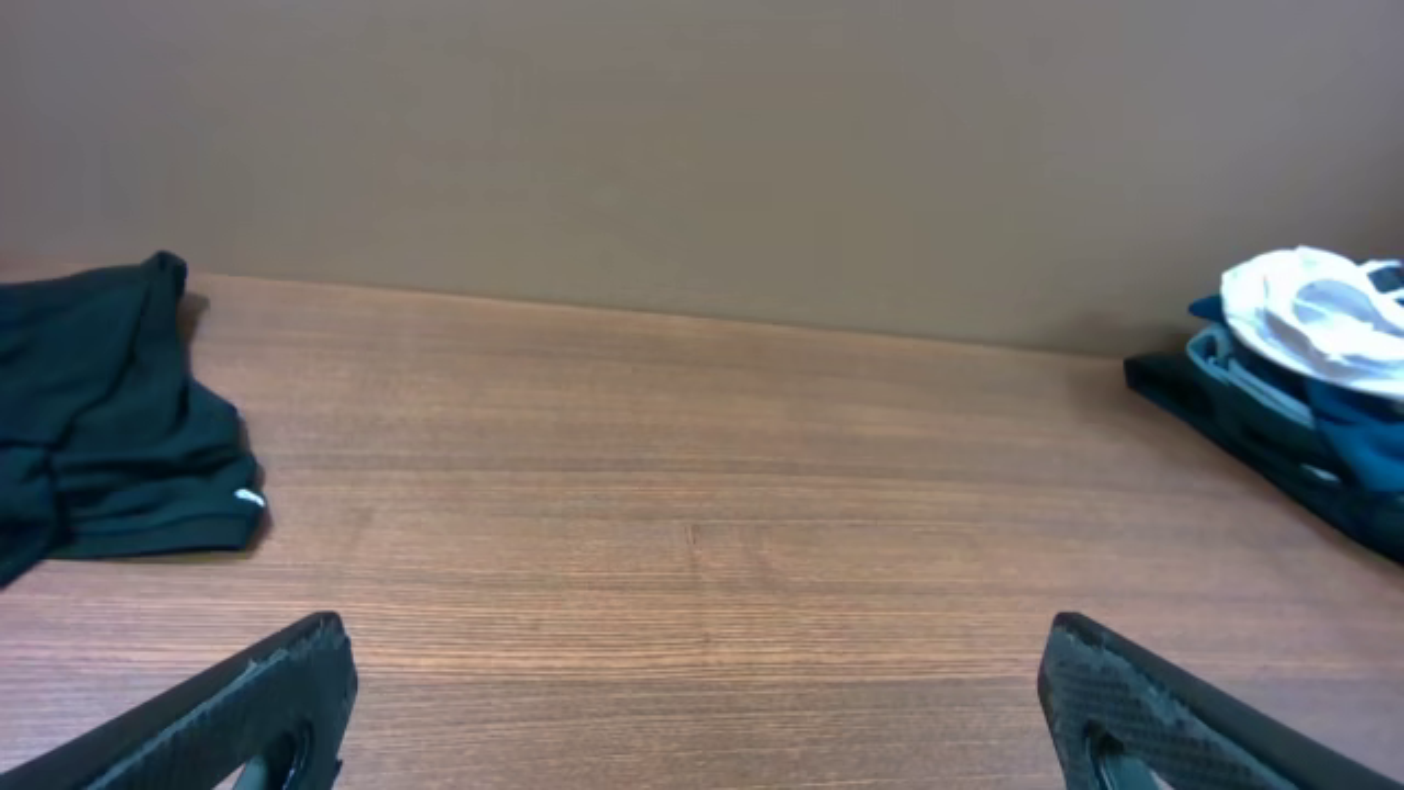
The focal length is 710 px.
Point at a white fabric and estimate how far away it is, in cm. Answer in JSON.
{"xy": [1308, 314], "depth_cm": 51.3}
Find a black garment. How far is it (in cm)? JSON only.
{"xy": [128, 468], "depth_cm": 32.5}
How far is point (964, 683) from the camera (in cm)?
31.9
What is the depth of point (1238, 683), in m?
0.345
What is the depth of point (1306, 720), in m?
0.332
